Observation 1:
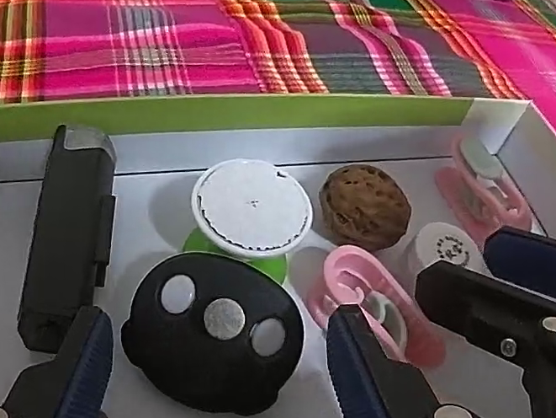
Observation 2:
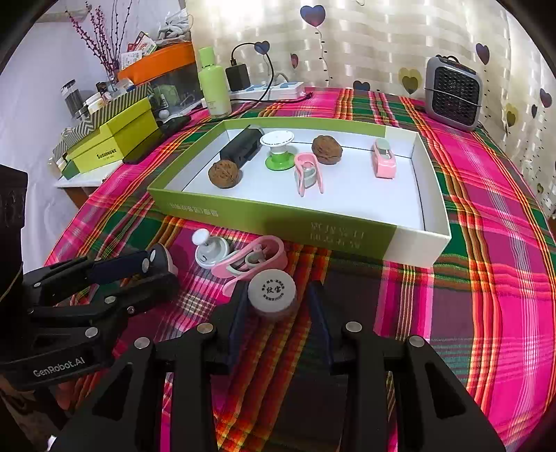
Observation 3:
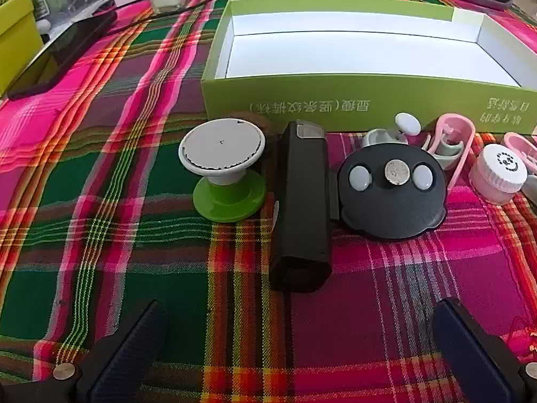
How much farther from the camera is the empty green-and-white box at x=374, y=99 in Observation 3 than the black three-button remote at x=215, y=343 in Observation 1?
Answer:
3.8cm
